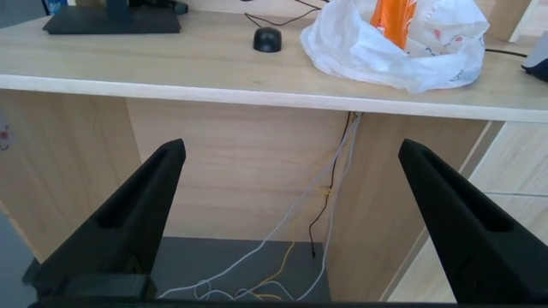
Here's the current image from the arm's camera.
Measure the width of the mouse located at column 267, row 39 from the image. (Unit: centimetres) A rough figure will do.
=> about 5 centimetres
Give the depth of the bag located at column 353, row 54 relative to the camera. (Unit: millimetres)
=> about 341 millimetres
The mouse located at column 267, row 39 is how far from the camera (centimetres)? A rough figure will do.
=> about 49 centimetres
